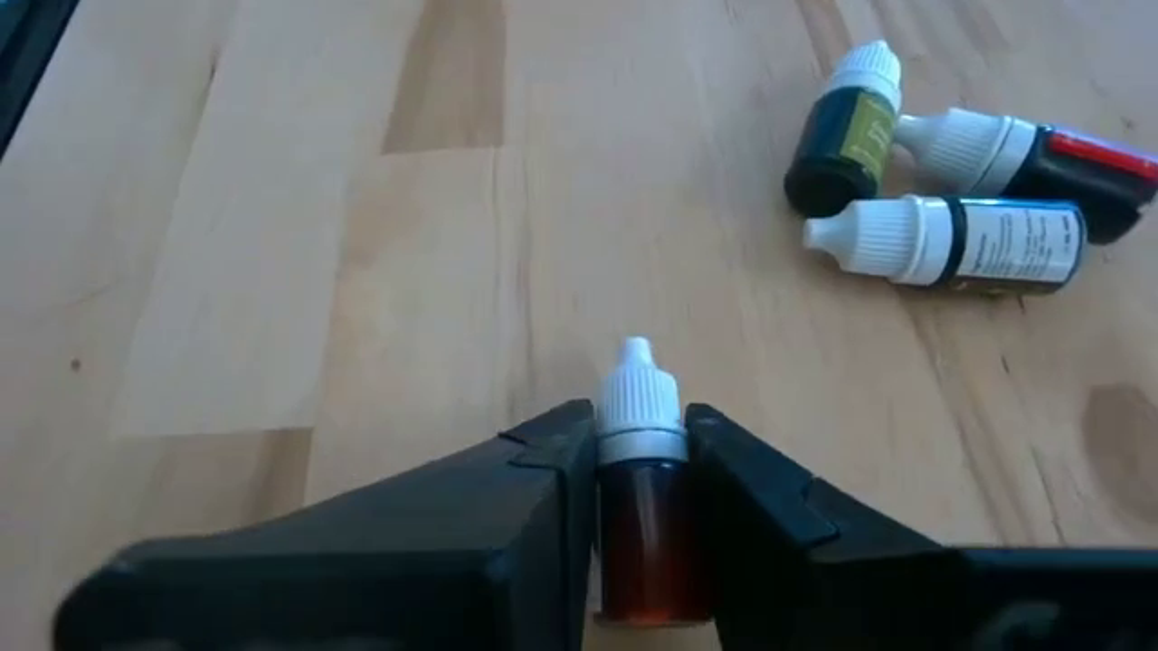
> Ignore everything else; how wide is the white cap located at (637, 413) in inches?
Approximately 0.5 inches
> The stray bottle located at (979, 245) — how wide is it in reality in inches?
Approximately 0.6 inches
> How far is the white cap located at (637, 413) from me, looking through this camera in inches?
Approximately 3.4 inches
